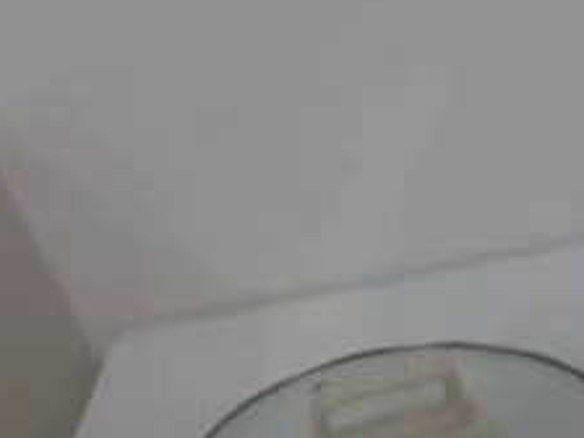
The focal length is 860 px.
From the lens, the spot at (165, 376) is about 67 cm away.
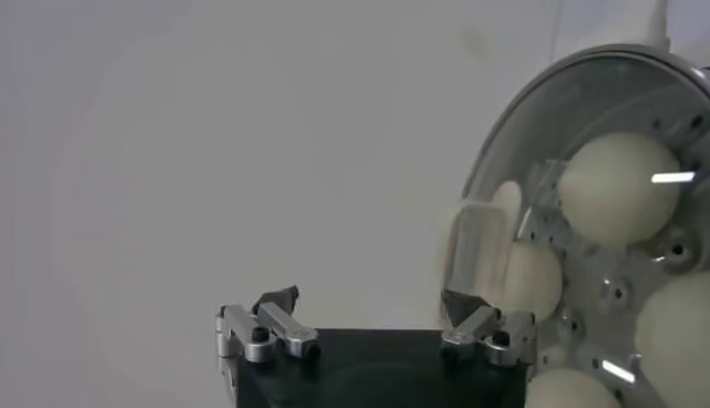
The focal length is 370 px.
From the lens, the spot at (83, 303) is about 55 cm away.
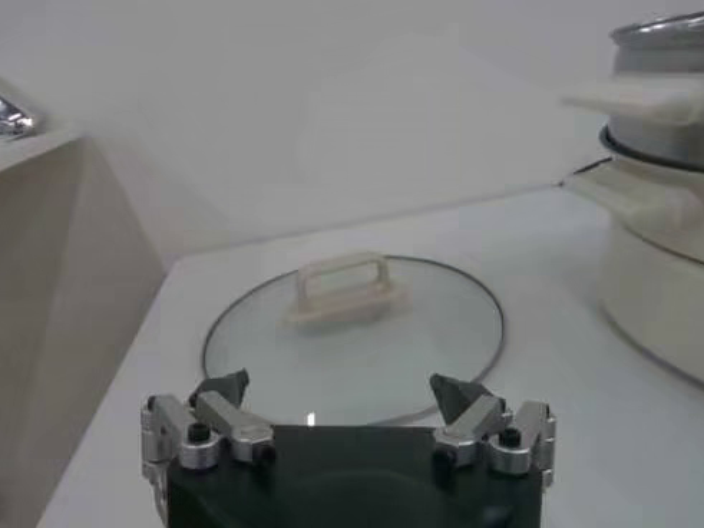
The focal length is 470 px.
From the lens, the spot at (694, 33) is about 25 cm away.
